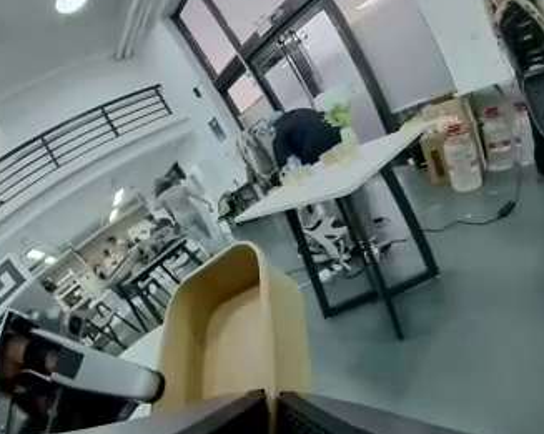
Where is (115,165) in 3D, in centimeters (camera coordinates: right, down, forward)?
(-261.1, -95.3, 397.0)

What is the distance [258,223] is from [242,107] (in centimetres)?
198.1

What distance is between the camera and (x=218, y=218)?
450.4 centimetres

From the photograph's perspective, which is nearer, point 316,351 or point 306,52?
point 316,351

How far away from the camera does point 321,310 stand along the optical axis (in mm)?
1204

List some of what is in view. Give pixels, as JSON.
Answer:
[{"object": "white table", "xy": [346, 172]}, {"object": "container", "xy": [230, 331]}]

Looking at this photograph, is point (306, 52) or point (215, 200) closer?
point (306, 52)

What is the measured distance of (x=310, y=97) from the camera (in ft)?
11.080

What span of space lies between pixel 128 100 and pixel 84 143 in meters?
1.195

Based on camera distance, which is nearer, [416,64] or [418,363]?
[418,363]

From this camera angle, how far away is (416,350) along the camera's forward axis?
2.587 ft

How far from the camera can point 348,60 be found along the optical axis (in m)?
2.855

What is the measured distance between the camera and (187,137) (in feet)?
16.615

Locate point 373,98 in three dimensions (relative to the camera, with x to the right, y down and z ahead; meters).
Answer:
(1.187, -1.446, 2.892)

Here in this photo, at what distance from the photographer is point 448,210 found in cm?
156.9

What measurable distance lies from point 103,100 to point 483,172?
5.557m

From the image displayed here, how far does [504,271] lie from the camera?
86.7cm

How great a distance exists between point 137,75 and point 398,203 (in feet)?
17.943
